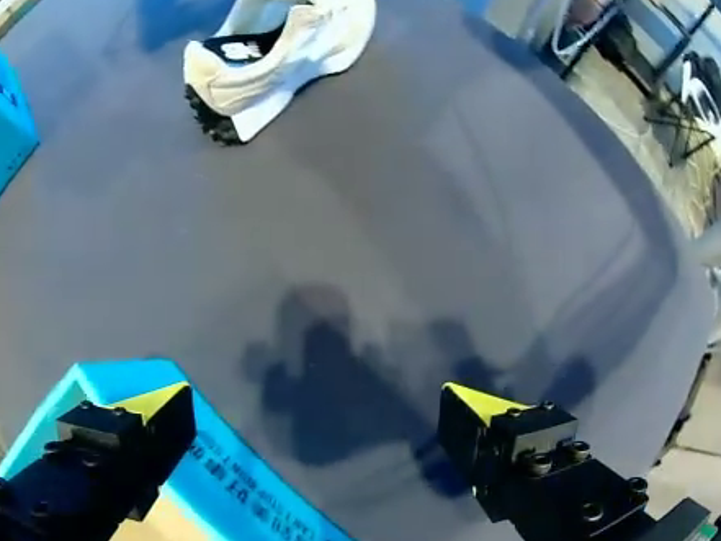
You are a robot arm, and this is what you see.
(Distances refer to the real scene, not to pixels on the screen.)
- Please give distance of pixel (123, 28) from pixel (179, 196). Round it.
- 40 centimetres
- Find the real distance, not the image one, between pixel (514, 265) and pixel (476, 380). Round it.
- 13 centimetres
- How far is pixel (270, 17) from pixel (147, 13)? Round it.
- 31 centimetres
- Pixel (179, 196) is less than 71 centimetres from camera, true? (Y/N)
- Y
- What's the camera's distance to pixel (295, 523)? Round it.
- 23 centimetres
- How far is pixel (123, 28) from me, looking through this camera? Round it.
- 38 centimetres
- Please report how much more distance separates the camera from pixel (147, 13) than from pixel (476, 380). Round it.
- 6 centimetres
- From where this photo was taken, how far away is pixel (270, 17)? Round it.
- 31 centimetres
